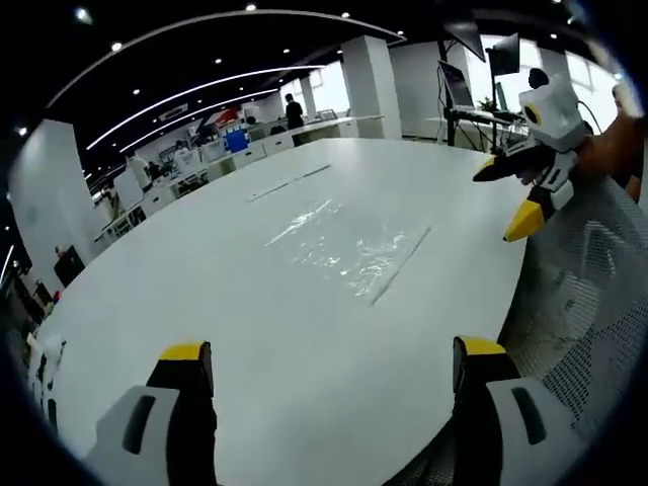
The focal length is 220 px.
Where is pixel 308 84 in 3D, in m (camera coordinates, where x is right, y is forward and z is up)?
(-0.669, 5.230, 4.904)

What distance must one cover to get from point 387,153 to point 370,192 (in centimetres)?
36.3

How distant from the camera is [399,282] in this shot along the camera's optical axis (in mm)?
227

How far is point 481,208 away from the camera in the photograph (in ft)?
1.036

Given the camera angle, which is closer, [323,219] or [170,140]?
[323,219]

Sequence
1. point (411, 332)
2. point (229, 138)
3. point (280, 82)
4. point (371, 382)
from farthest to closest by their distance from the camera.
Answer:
point (280, 82), point (229, 138), point (411, 332), point (371, 382)

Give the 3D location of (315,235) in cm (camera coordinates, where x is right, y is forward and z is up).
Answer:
(-2.3, 33.8, 1.4)

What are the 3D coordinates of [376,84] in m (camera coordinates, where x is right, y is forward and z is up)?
(0.979, 3.552, 3.390)

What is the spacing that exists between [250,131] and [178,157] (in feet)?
7.668

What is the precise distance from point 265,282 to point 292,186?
0.364m

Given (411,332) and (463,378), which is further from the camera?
(411,332)

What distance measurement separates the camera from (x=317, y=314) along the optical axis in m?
0.214

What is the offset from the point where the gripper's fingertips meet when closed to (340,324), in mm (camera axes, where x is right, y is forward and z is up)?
(13, 75, -28)

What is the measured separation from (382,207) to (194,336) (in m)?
0.358

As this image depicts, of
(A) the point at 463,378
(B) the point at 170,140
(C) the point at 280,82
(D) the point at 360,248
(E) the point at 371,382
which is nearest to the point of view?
(A) the point at 463,378

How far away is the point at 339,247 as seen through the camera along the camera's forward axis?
30.1cm

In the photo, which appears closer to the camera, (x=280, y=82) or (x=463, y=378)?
(x=463, y=378)

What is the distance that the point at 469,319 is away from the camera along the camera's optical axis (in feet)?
0.548

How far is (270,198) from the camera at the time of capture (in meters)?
0.518

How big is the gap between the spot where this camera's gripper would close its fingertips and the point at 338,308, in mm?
94

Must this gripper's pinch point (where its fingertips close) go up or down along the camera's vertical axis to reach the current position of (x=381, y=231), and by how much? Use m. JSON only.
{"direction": "up", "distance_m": 0.070}

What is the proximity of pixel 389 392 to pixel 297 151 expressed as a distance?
112.0cm

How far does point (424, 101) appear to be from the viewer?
146.05 inches

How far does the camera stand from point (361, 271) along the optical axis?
25.4 centimetres

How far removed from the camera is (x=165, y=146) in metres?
4.622

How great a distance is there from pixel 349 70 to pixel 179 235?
5.294 meters

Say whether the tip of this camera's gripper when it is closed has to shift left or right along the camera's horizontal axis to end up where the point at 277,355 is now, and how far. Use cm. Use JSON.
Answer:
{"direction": "left", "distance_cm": 4.7}
